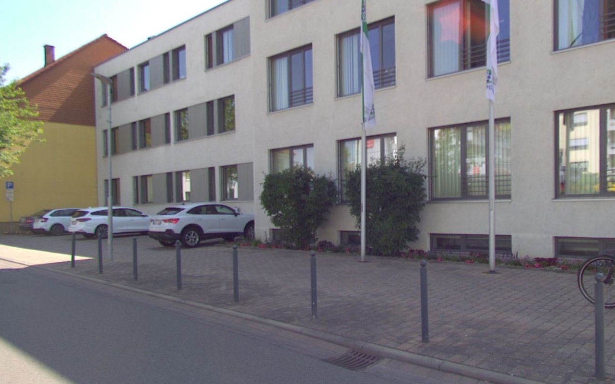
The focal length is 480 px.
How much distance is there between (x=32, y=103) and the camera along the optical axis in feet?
107

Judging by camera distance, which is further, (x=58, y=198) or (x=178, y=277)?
(x=58, y=198)

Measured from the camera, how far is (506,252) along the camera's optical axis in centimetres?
1118

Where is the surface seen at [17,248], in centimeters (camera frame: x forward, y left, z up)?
(2097, 1178, -229)

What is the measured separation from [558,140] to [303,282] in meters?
6.51

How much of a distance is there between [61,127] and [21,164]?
333 cm

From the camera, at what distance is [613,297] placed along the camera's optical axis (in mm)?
6087

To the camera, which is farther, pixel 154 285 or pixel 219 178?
pixel 219 178

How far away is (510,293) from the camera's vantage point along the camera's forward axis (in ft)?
24.2

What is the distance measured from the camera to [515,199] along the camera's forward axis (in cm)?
1091

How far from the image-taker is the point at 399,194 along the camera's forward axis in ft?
37.7

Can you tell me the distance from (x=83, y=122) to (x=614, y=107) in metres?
33.2

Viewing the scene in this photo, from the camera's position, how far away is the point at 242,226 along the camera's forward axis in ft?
61.9

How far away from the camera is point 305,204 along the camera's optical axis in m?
14.5

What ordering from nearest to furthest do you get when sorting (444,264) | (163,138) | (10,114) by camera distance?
1. (444,264)
2. (163,138)
3. (10,114)

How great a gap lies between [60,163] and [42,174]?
1241 mm

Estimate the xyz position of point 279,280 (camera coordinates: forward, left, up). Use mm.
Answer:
(9718, 540, -1744)

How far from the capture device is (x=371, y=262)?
38.0 feet

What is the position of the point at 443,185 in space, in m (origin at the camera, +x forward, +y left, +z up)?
(13.19, -3.83, 0.18)

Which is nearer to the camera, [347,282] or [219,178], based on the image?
[347,282]

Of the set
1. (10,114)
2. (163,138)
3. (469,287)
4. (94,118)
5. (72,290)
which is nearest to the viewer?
(469,287)

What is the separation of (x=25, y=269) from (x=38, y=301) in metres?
5.95

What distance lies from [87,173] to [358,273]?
29.4m
